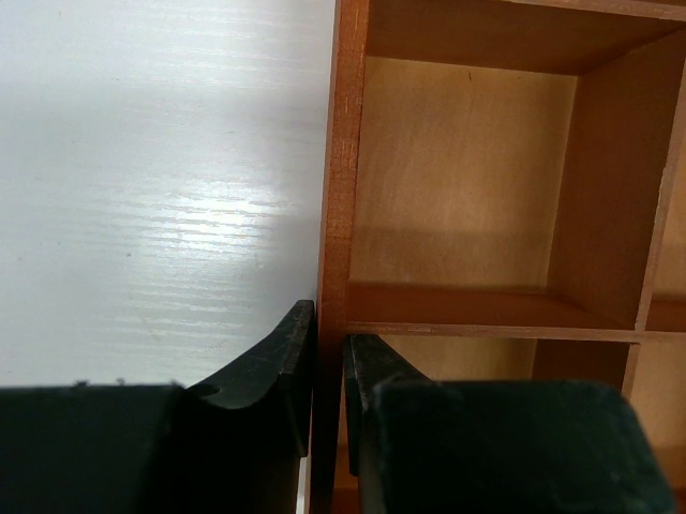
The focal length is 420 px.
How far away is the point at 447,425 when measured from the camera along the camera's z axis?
0.032 m

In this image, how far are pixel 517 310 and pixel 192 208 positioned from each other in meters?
0.138

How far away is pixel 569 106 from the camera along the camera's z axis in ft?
0.547

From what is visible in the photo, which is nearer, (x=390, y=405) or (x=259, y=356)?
(x=390, y=405)

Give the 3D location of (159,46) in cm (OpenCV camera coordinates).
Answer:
(-7.7, -8.9, 17.1)

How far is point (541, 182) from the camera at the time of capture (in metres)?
0.177

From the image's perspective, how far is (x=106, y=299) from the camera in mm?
189

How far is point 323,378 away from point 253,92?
0.415 feet

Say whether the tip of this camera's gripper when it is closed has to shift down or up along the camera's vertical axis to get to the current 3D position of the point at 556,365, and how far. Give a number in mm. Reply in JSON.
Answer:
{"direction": "down", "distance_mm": 23}

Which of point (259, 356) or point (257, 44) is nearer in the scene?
point (259, 356)

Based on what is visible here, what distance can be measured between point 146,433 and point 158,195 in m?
0.169

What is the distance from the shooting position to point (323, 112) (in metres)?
0.182

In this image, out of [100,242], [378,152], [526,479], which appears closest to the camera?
[526,479]

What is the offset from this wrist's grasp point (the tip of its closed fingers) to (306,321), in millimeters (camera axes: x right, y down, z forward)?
(-5, 0, -32)

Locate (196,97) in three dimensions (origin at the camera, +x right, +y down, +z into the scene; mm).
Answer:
(-63, -70, 176)

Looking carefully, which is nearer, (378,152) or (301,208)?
(378,152)

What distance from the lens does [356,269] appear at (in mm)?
167

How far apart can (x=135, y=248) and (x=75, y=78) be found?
0.074 metres

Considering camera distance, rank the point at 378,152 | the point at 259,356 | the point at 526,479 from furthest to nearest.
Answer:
1. the point at 378,152
2. the point at 259,356
3. the point at 526,479

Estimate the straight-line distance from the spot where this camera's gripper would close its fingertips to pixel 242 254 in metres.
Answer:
0.059

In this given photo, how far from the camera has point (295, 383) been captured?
3.00 inches

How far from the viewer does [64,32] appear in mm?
169

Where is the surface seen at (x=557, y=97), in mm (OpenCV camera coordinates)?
(85, -66, 166)

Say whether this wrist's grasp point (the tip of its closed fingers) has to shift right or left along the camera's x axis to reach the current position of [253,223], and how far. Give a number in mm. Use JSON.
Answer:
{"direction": "left", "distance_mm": 35}

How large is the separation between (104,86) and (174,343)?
0.115 metres

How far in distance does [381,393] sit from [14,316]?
0.705ft

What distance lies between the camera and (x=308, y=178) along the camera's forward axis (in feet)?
0.610
